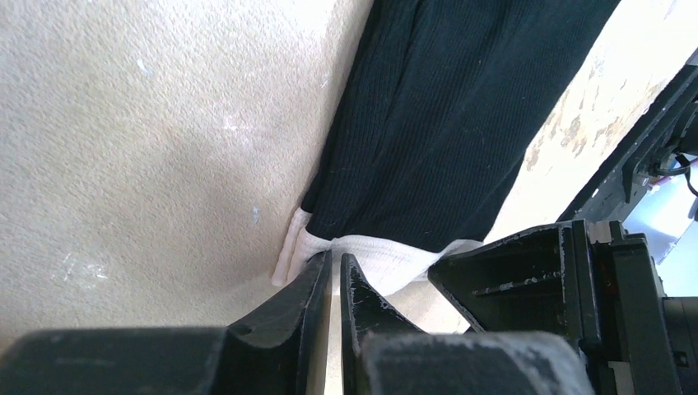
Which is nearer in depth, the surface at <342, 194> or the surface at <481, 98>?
When the surface at <342, 194> and the surface at <481, 98> are compared by distance to the camera, the closer is the surface at <342, 194>.
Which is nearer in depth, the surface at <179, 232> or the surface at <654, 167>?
When the surface at <179, 232> and the surface at <654, 167> are compared by distance to the camera, the closer is the surface at <179, 232>.
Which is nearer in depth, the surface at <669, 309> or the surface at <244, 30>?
When the surface at <669, 309> and the surface at <244, 30> are compared by distance to the camera, the closer is the surface at <244, 30>.
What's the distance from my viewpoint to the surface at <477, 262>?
The camera sees the surface at <477, 262> at a depth of 7.2in.
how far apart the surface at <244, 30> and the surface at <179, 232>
The direct distance between the surface at <244, 30> and the surface at <179, 232> works out to 2.6in.
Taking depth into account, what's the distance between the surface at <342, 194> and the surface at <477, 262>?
The straight-line distance between the surface at <342, 194> and the surface at <477, 262> is 3.5in.
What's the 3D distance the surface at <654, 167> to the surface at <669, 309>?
The distance from the surface at <654, 167> to the surface at <669, 309> is 13.1in.
